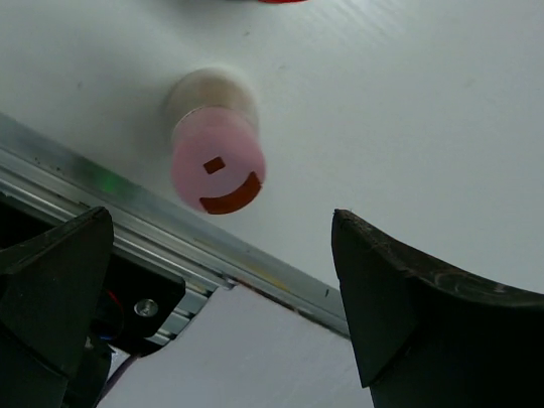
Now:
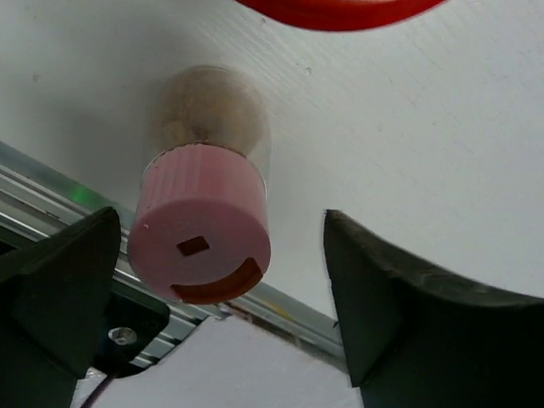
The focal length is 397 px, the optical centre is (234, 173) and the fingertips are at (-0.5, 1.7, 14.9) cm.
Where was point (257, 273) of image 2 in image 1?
[258, 184]
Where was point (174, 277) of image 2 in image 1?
[202, 190]
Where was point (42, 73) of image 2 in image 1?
[83, 80]
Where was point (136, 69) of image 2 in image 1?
[154, 74]
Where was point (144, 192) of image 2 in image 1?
[178, 137]
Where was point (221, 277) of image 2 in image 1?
[233, 189]
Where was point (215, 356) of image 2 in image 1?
[225, 327]
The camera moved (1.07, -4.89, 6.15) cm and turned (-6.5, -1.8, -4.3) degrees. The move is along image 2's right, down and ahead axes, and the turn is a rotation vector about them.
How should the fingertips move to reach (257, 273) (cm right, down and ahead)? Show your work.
Match in image 1: (258, 184)
Lens distortion: small
With the camera's turn undone = (258, 184) rotated by (6.5, 1.8, 4.3) degrees = (271, 141)
Disparity in y = 141 - 273 = -132 px
Pixels from centre = 141 - 173 = -32 px
Depth = (focal length * move down - pixels from centre * move ahead) / disparity = (397 * (-4.89) - (-32) * 6.15) / (-132) = (-1941.33 - (-196.8)) / (-132) = -1744.53 / (-132) = 13.2 cm
Right of the camera = (x - centre x) * depth / focal length = (257 - 234) * 13.2 / 397 = 0.8 cm
Down from the camera = (y - centre y) * depth / focal length = (273 - 173) * 13.2 / 397 = 3.3 cm
From the fingertips = (right, down, depth) - fingertips = (0.8, 3.3, 13.2) - (-0.5, 1.7, 14.9) = (1.3, 1.6, -1.7) cm
If I closed now, would that point be between the fingertips? yes
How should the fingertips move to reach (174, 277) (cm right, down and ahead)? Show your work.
Match in image 1: (202, 190)
Lens distortion: small
With the camera's turn undone = (202, 190) rotated by (6.5, 1.8, 4.3) degrees = (215, 143)
Disparity in y = 143 - 277 = -134 px
Pixels from centre = 143 - 173 = -30 px
Depth = (focal length * move down - pixels from centre * move ahead) / disparity = (397 * (-4.89) - (-30) * 6.15) / (-134) = (-1941.33 - (-184.5)) / (-134) = -1756.83 / (-134) = 13.1 cm
Right of the camera = (x - centre x) * depth / focal length = (174 - 234) * 13.1 / 397 = -2.0 cm
Down from the camera = (y - centre y) * depth / focal length = (277 - 173) * 13.1 / 397 = 3.4 cm
From the fingertips = (right, down, depth) - fingertips = (-2.0, 3.4, 13.1) - (-0.5, 1.7, 14.9) = (-1.5, 1.7, -1.8) cm
If I closed now, would that point be between the fingertips? maybe
